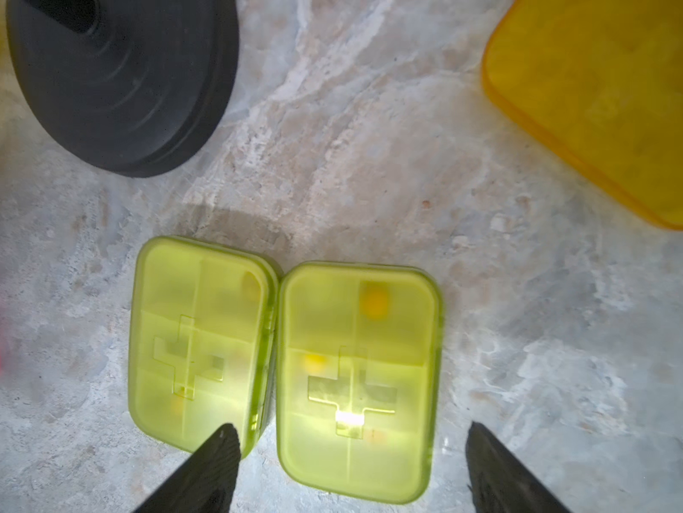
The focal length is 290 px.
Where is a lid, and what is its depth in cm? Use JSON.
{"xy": [361, 316], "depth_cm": 12.0}
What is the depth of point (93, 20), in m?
0.13
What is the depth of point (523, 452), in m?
0.13
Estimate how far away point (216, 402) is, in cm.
13.9
